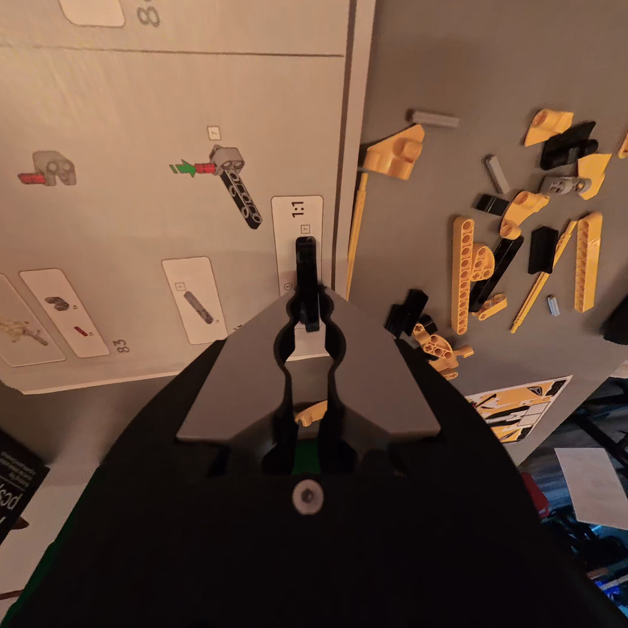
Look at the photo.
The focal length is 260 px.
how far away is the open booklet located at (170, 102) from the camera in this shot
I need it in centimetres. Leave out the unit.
9.4
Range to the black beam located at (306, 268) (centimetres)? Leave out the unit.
13.9
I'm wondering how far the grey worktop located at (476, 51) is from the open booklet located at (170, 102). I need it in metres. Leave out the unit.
0.124
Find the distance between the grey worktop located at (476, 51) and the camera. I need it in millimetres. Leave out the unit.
109
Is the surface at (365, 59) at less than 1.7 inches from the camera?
No.
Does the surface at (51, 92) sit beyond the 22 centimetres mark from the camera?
No.
